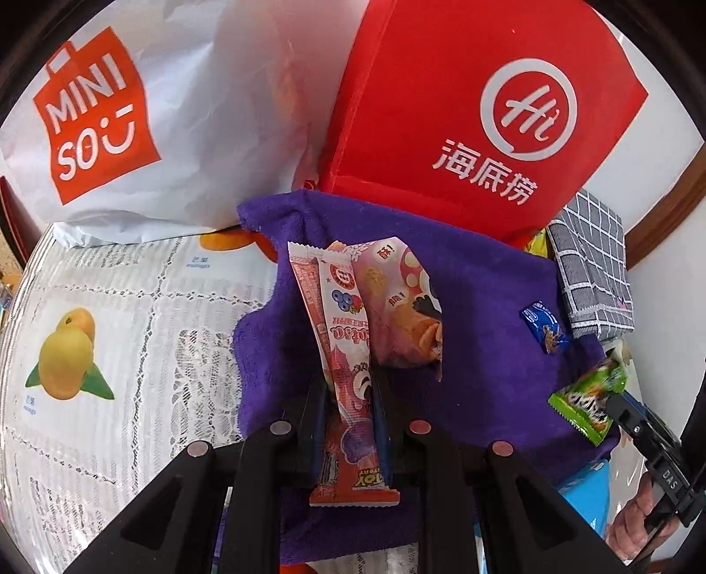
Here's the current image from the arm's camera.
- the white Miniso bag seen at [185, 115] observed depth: 0.09 m
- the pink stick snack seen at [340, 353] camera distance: 0.10 m
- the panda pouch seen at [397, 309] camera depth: 0.12 m
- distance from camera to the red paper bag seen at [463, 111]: 0.12 m
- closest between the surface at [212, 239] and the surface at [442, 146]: the surface at [442, 146]
